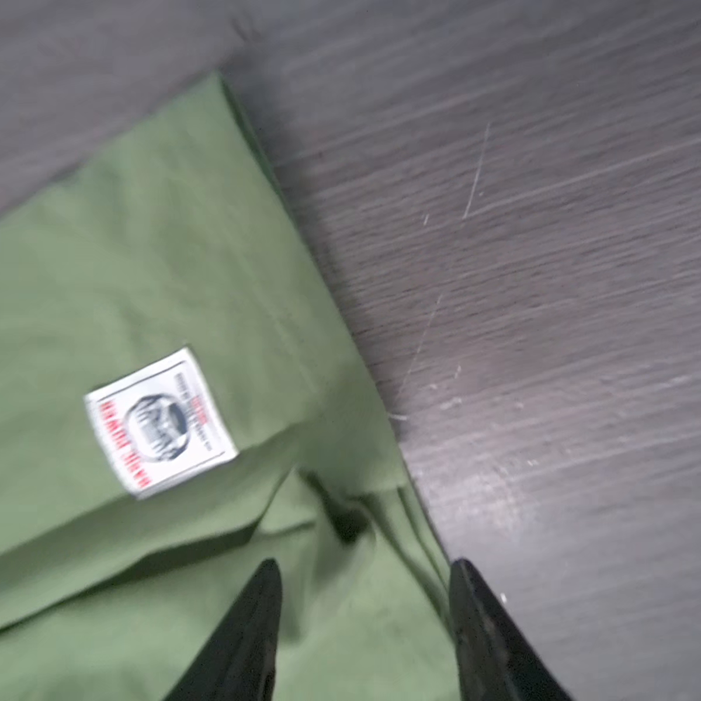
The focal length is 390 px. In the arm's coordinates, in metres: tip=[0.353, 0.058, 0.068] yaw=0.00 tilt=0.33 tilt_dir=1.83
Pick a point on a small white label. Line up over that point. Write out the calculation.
Small white label: at (160, 422)
Where the gripper would land: (382, 472)
Error right in the picture ~ -0.081 m
Error up in the picture ~ 0.019 m
Picture right, in the arm's axes = (cos(yaw), sin(yaw)) = (cos(0.00), sin(0.00)) = (1.000, 0.000)
Picture up, in the arm's axes = (-sin(yaw), cos(yaw)) = (0.000, 1.000)
Move = error right * picture right + error up * picture up = -0.081 * (1.000, 0.000) + 0.019 * (0.000, 1.000) = (-0.081, 0.019) m
New position = tip + move = (0.353, 0.058) + (-0.081, 0.019) = (0.272, 0.077) m
Distance to move = sqrt((-0.081)**2 + 0.019**2) = 0.083 m
Already lined up (within 0.02 m)? 0.083 >= 0.02, so no
